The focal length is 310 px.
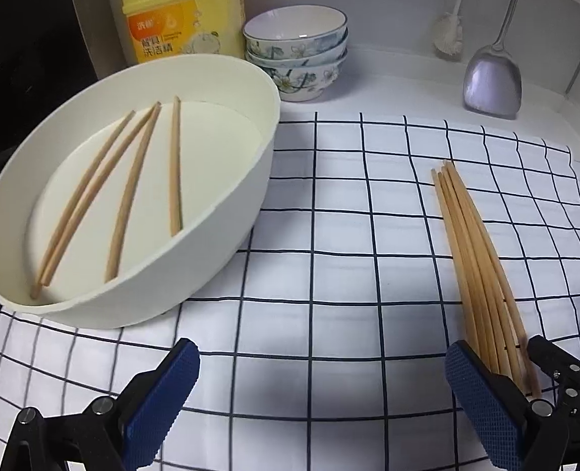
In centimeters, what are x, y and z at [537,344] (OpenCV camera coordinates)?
(15.7, 6.8, 14.2)

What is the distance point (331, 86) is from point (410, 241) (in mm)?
250

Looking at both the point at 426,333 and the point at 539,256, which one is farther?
the point at 539,256

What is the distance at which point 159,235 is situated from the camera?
21.5 centimetres

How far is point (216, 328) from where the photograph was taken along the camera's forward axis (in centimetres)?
19.7

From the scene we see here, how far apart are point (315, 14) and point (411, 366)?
14.96 inches

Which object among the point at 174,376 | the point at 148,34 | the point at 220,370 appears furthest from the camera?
the point at 148,34

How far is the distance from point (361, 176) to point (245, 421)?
0.714 feet

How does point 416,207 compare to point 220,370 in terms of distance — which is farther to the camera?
point 416,207

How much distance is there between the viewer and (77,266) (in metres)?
0.205

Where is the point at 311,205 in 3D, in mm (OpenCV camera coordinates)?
(17, -24, 251)

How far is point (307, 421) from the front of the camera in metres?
0.160

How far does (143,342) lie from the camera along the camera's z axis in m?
0.192

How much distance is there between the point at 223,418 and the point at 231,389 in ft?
0.065

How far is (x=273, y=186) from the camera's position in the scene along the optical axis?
0.267 m

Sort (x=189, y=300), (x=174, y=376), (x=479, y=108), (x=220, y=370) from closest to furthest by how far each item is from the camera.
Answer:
(x=174, y=376) → (x=220, y=370) → (x=189, y=300) → (x=479, y=108)

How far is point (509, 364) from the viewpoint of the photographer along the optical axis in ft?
0.536

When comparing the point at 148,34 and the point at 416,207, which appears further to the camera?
the point at 148,34

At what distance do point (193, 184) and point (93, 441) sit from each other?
213 mm

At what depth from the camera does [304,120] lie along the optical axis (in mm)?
308

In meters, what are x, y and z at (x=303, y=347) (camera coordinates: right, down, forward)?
(0.008, 0.070, 0.187)

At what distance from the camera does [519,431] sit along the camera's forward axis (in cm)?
4.9

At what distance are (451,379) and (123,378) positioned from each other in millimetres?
200
